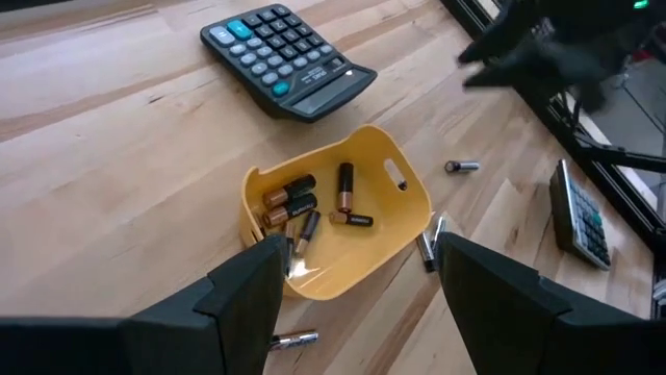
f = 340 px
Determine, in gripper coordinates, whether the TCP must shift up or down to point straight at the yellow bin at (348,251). down
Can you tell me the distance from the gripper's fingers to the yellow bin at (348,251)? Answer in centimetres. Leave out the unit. 20.2
